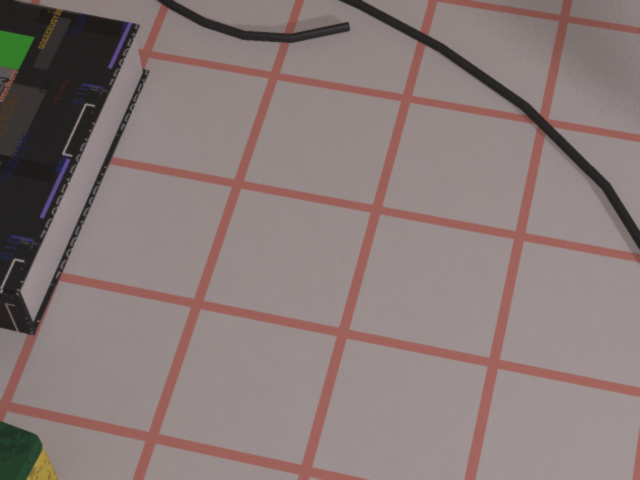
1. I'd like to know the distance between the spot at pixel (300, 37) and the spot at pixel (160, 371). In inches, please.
Around 6 inches, point to point.
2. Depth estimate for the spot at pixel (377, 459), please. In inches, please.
The camera is 18 inches from the spot at pixel (377, 459).
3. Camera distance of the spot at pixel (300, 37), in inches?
Somewhere near 21 inches.
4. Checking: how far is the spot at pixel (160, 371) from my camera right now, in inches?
That's 19 inches.
